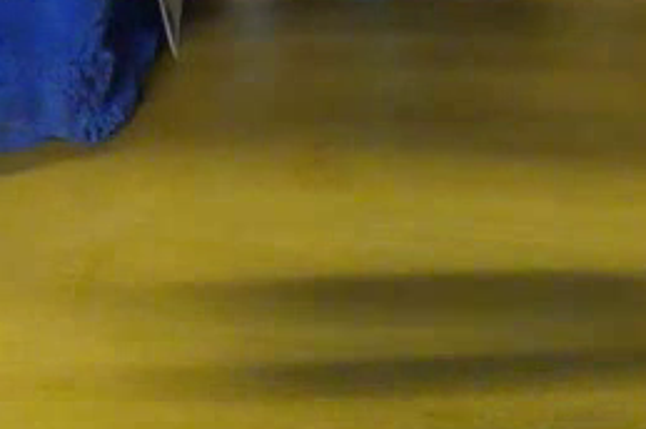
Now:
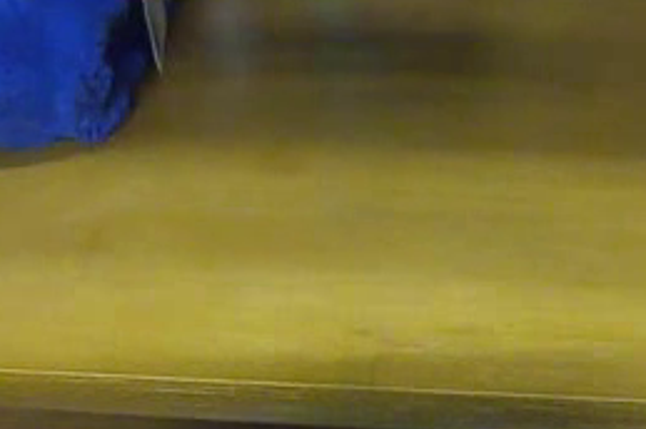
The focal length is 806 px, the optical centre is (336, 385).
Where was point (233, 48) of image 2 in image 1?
[258, 32]
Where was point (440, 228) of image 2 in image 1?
[524, 263]
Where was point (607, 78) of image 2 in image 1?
out of view
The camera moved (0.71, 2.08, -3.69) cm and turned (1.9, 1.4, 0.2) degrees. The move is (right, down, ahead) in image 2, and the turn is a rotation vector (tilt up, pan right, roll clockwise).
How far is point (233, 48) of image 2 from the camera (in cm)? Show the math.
Match in image 1: (258, 32)
Lens distortion: too large to triangulate
Depth ≈ 26.4 cm
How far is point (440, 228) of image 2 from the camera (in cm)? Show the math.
Match in image 1: (524, 263)
Lens distortion: too large to triangulate
Depth ≈ 18.2 cm
